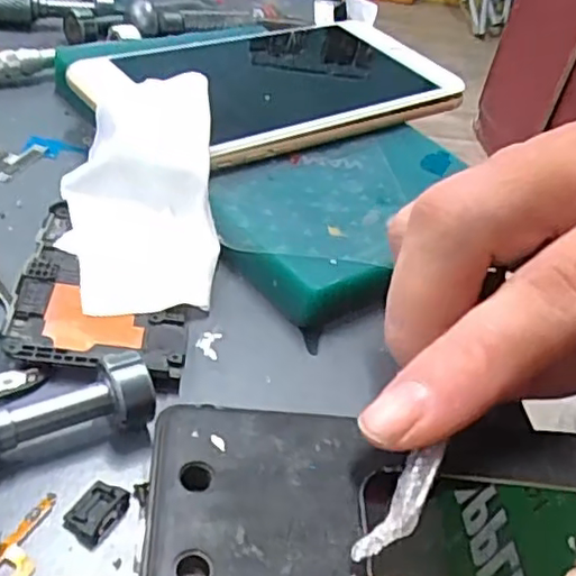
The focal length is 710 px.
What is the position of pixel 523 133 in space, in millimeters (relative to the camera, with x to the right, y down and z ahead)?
(680, -448, 2037)

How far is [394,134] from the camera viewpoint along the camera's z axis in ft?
0.917

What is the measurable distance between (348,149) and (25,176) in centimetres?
11.6

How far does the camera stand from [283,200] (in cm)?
22.9

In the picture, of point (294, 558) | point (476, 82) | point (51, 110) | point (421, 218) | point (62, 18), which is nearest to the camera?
point (294, 558)

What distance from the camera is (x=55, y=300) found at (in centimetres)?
19.4

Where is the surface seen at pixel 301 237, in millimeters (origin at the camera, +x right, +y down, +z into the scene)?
(4, -15, 212)

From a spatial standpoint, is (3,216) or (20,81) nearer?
(3,216)

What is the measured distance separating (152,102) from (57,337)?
3.79 inches

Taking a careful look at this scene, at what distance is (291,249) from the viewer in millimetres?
207

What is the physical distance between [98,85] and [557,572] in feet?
0.680

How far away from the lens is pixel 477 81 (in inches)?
101.32

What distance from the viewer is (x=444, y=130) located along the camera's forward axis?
2028 millimetres

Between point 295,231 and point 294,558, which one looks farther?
point 295,231

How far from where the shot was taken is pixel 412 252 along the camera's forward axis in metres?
0.168

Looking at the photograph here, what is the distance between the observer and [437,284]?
6.45 inches

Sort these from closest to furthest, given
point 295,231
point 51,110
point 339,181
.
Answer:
1. point 295,231
2. point 339,181
3. point 51,110

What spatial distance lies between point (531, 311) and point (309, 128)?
12.7 centimetres

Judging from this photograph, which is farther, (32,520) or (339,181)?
(339,181)

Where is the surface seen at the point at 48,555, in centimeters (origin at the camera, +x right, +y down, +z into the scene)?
(-4.9, 5.5, 14.5)

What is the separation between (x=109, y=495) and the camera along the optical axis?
0.155m

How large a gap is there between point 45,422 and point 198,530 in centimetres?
4.5

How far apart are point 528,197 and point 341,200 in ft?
0.267
